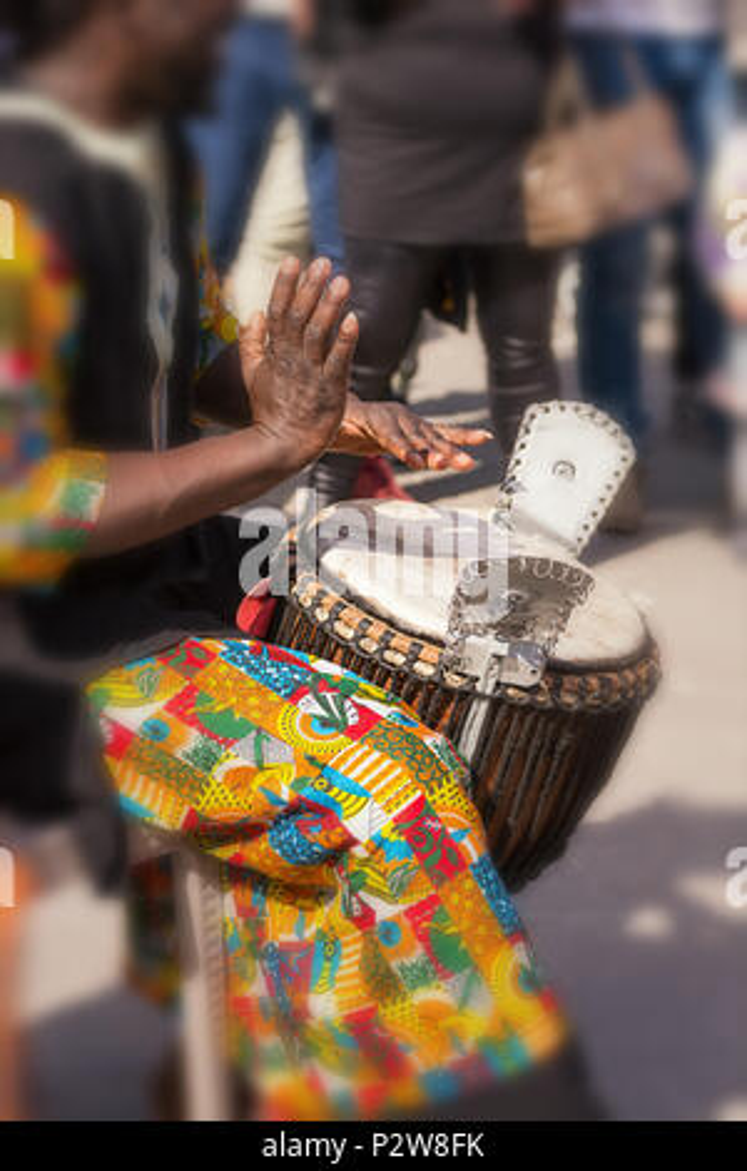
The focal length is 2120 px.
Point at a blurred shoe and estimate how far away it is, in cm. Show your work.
Pixel: (628, 507)
Opposite edges: (616, 534), (641, 464)
Size in pixels = √((641 - 616)² + (534 - 464)²) = 74 px
Physical size ≈ 13.4 cm
Distance = focal length × physical size / size in pixels = 2120 × 13.4 / 74 = 383.9 cm
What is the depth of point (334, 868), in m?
2.168
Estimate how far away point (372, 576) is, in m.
2.361
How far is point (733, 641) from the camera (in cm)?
348.7
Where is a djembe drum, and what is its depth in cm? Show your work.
Pixel: (504, 716)
Opposite edges: (369, 502), (593, 796)
Size in pixels = √((593 - 369)² + (796 - 502)²) = 370 px
Physical size ≈ 41.0 cm
Distance = focal length × physical size / size in pixels = 2120 × 41.0 / 370 = 234.9 cm
